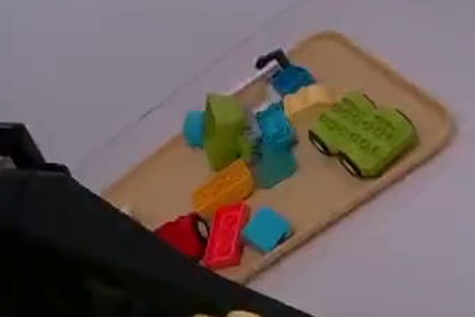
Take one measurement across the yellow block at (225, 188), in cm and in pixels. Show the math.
Actual size ≈ 6.3 cm
Edges: (196, 209), (250, 172)
Size in pixels = √((250 − 196)² + (209 − 172)²) = 65 px
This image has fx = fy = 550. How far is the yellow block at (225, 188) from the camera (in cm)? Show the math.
Depth = focal length × actual size / size in pixels = 550 × 6.3 / 65 = 53.3 cm
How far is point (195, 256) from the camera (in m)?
0.486
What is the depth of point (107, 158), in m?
0.784
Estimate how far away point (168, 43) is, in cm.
75.8
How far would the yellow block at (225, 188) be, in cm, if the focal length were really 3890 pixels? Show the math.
Depth = focal length × actual size / size in pixels = 3890 × 6.3 / 65 = 377.0 cm
